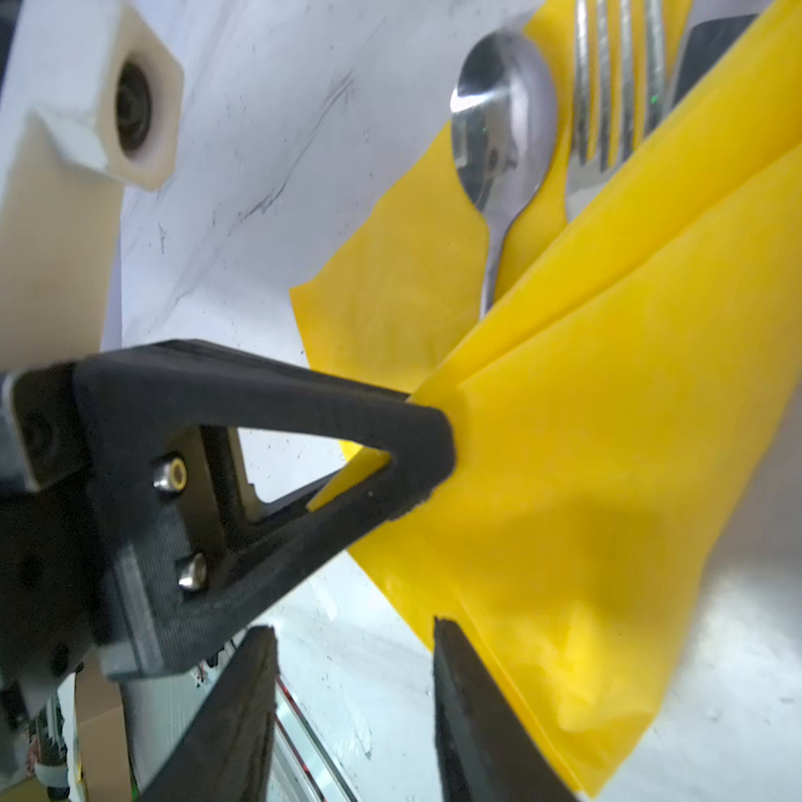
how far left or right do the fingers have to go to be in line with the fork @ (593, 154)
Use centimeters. Should be 6.7cm right.
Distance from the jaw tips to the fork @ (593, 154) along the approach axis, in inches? The fork @ (593, 154): 2.8in.
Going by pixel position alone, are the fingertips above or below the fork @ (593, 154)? The fingertips appear below the fork @ (593, 154) in the 2D image.
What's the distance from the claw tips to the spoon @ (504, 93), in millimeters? Approximately 137mm.
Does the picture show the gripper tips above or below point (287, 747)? In the picture, the gripper tips are above point (287, 747).
